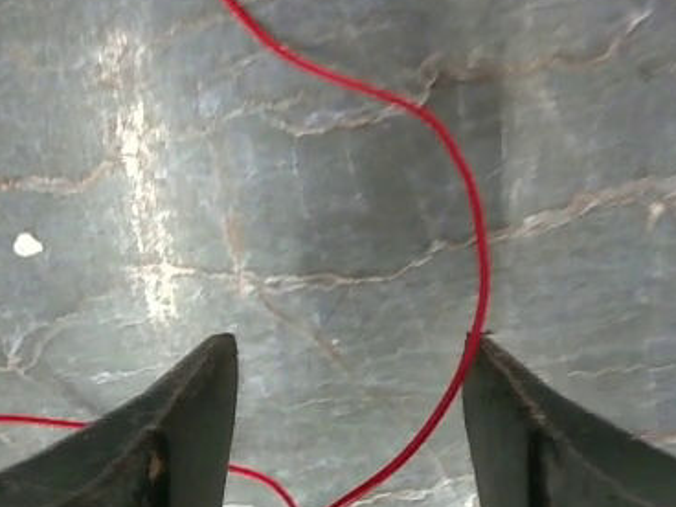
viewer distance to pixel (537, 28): 16.1 centimetres.
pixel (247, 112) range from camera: 17.1 centimetres.
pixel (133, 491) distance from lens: 7.7 centimetres.
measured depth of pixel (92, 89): 17.1 centimetres.
